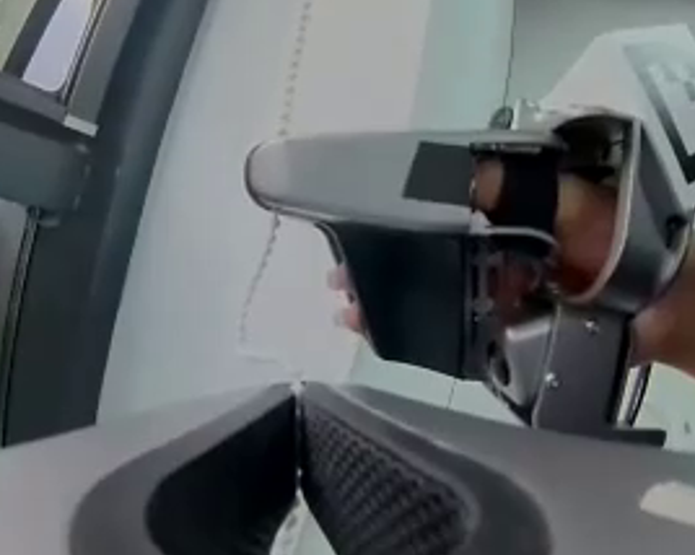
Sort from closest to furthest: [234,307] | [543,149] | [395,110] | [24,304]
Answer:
[543,149]
[395,110]
[234,307]
[24,304]

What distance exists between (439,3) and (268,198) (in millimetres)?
229

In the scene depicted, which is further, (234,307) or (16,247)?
(16,247)

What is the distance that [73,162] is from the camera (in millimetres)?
293

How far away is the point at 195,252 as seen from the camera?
0.973 ft

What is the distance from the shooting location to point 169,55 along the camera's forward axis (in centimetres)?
29.3

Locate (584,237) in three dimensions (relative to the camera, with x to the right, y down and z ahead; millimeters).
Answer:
(81, -11, 126)

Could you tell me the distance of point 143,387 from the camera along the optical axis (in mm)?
316

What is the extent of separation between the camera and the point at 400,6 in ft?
0.76

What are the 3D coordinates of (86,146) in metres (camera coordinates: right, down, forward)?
(-0.239, -0.113, 0.297)

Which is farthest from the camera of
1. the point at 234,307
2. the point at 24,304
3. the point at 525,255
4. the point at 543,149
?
the point at 24,304

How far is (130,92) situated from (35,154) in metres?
0.10

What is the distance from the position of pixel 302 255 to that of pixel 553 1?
205.5cm

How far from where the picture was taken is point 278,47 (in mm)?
271

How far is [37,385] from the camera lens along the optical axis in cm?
33.4

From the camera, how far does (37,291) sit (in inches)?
13.16

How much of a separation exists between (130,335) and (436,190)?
313 mm

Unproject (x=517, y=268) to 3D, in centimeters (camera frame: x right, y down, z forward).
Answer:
(6.7, -0.2, 15.3)

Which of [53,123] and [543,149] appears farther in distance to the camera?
[53,123]

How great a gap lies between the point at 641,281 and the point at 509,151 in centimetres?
5.9

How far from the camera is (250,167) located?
128mm

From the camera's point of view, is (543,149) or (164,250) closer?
(543,149)

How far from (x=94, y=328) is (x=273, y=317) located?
0.591ft
